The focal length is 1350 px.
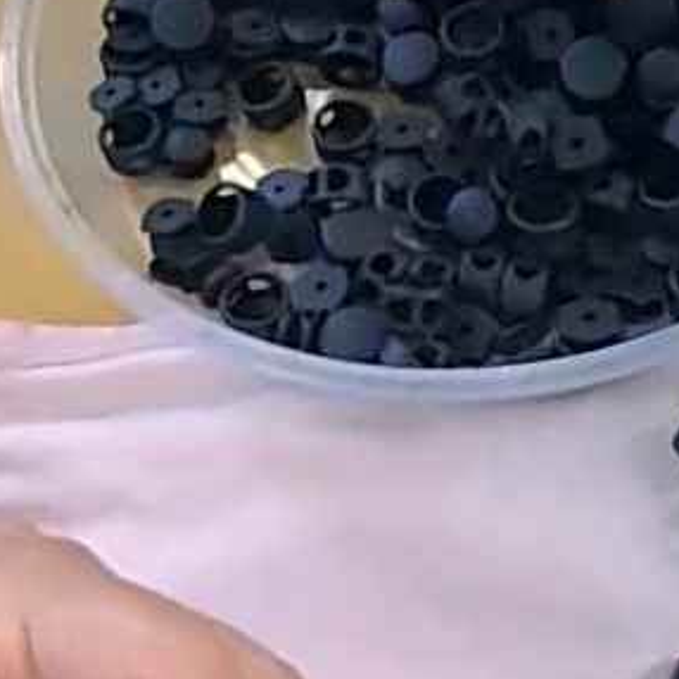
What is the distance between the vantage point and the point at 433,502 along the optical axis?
310 mm

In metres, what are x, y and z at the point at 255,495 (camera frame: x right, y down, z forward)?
(-0.019, 0.035, 0.314)

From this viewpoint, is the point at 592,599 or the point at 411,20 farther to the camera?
the point at 411,20

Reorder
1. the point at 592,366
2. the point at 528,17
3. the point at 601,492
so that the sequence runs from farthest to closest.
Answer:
the point at 528,17 → the point at 601,492 → the point at 592,366

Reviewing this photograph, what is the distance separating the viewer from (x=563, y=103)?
325 mm

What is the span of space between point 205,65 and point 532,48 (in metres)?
0.09

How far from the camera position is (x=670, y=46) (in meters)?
0.31

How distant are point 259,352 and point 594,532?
8.4cm

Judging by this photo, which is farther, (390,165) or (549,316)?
(390,165)

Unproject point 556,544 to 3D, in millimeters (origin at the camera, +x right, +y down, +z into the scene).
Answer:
(48, 45, 302)

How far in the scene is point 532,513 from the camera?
1.001 ft

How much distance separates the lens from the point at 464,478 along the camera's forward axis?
1.023 ft

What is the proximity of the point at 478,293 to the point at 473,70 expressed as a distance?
66mm

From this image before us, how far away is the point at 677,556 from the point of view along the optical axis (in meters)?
0.30

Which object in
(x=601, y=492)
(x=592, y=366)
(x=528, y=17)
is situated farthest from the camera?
(x=528, y=17)

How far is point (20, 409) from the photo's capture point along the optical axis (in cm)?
33.0

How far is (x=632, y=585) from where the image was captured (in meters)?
0.29

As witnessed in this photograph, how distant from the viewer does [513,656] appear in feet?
0.95

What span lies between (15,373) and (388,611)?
0.11 m

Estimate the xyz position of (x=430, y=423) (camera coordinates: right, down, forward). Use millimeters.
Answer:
(22, 20, 319)

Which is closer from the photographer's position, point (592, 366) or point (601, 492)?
point (592, 366)

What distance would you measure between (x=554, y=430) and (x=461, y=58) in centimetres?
10.0

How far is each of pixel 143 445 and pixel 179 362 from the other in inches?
0.85
